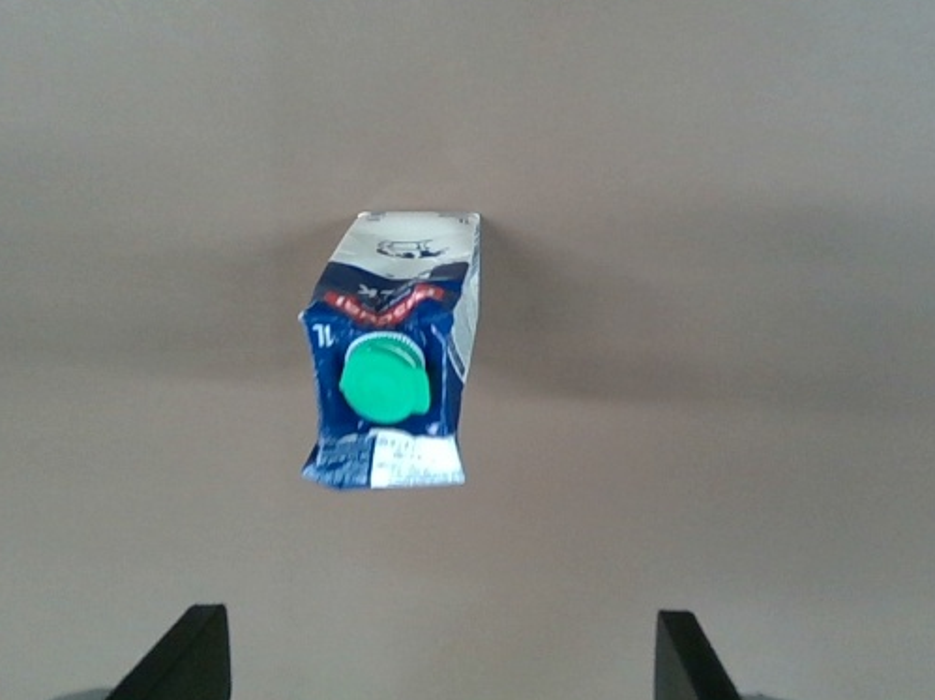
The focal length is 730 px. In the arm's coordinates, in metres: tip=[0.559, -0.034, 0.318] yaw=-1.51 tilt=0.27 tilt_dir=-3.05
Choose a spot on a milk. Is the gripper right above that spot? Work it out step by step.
Milk: pixel (394, 379)
Going straight down, the gripper lands at: (463, 383)
Offset right in the image ≈ -0.025 m
Offset up in the image ≈ 0.010 m
Image right, in the arm's axes = (cos(yaw), sin(yaw)) = (cos(-1.51), sin(-1.51)) = (0.061, -0.998)
Image up, in the arm's axes = (-sin(yaw), cos(yaw)) = (0.998, 0.061)
Move = offset right · image right + offset up · image up = -0.025 · (0.061, -0.998) + 0.010 · (0.998, 0.061) = (0.008, 0.026) m
Goal = tip + move = (0.559, -0.034) + (0.008, 0.026) = (0.567, -0.008) m
Distance to move = √(0.008² + 0.026²) = 0.027 m
Lined up (within 0.02 m)? 0.027 ≥ 0.02, so no
